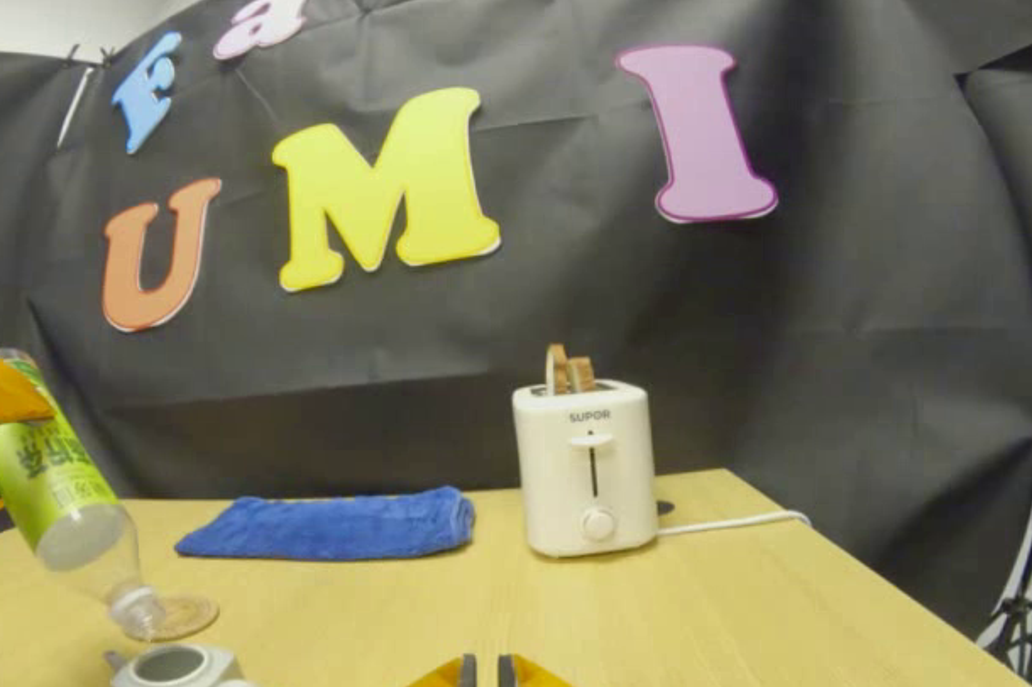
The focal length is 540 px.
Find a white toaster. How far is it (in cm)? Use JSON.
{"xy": [577, 428], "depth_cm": 46.1}
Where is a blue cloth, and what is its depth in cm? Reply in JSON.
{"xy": [329, 530], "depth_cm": 58.0}
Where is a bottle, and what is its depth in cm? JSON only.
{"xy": [36, 496], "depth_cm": 19.2}
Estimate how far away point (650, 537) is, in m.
0.48
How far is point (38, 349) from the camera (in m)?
0.90
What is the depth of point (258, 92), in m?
0.77
